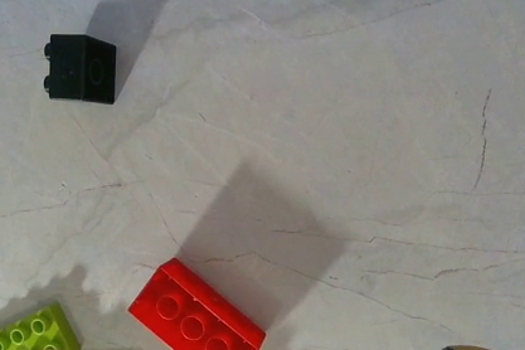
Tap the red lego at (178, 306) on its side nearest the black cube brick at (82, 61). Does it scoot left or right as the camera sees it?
right

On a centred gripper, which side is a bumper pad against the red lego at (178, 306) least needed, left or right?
right

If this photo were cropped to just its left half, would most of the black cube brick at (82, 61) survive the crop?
yes

